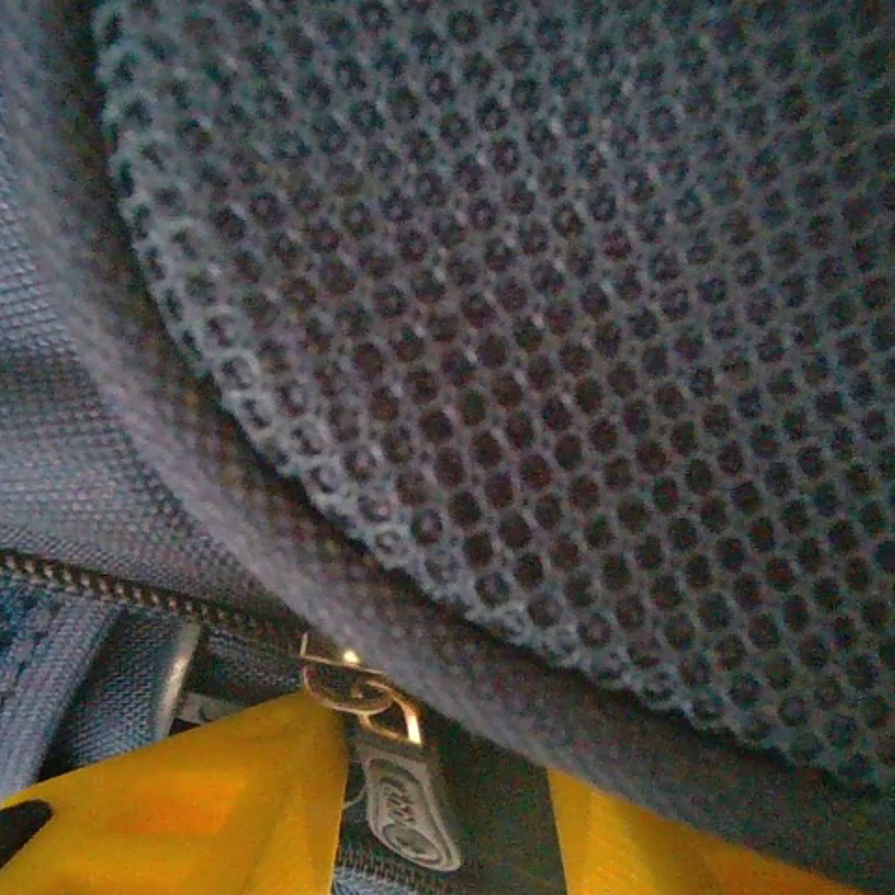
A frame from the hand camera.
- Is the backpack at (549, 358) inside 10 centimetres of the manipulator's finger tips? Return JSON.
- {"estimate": true}
